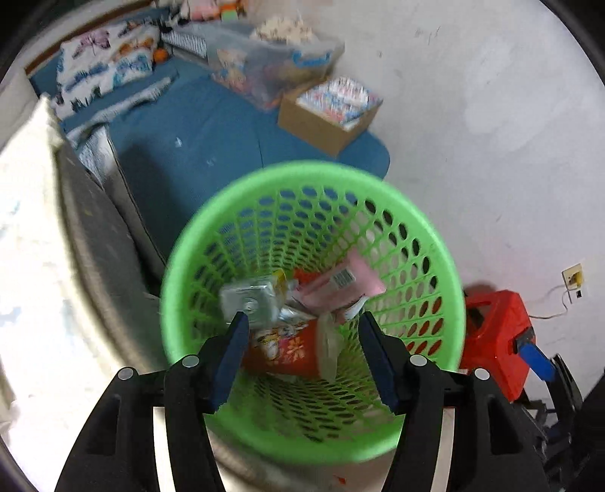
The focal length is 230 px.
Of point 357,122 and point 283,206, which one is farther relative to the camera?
point 357,122

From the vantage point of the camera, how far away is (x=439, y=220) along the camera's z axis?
29.26 inches

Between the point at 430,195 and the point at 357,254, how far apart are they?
0.595m

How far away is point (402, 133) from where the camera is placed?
63.5 centimetres

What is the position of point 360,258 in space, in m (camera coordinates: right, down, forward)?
(0.077, 0.001, 0.300)

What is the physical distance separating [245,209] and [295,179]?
0.056 m

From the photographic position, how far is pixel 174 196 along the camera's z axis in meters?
0.467

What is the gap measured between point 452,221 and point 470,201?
113 mm

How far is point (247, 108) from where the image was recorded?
608 millimetres

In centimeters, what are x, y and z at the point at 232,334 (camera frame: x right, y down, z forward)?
(-3.0, 3.3, 9.4)

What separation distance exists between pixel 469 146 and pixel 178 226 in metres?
0.803

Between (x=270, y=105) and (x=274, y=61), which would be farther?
(x=270, y=105)

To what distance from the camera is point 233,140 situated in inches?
21.79

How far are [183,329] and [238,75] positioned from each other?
2.511 feet

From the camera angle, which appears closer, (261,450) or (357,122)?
(261,450)

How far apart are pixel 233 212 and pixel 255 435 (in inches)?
6.70

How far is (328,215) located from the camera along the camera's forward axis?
269 mm

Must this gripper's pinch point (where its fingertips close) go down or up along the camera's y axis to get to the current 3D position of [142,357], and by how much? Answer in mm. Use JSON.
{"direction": "down", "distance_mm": 25}

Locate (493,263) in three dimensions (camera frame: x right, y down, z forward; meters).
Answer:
(0.709, 0.021, 0.647)

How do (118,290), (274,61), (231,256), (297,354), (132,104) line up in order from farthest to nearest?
(132,104)
(274,61)
(297,354)
(231,256)
(118,290)

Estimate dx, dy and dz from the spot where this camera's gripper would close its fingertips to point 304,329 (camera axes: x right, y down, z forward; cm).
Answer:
(0.4, 5.5, 15.3)

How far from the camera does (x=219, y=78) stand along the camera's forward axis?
2.024 feet

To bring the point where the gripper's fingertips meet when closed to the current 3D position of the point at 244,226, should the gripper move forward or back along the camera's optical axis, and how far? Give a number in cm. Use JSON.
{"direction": "forward", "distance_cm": 9.1}

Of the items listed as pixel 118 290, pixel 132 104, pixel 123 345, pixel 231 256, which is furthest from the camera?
pixel 132 104

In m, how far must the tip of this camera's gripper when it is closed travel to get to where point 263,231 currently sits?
0.150

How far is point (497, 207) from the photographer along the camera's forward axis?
0.531 meters

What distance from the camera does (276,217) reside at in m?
0.249
